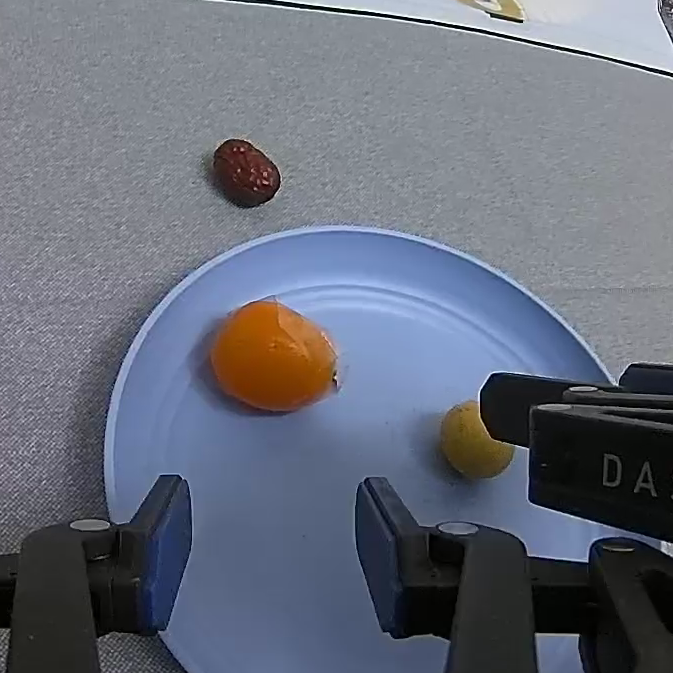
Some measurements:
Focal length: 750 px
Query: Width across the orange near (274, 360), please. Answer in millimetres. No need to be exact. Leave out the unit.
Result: 40
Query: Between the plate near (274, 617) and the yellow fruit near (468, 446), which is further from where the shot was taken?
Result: yellow fruit
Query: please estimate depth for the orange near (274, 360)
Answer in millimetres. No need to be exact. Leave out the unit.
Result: 235
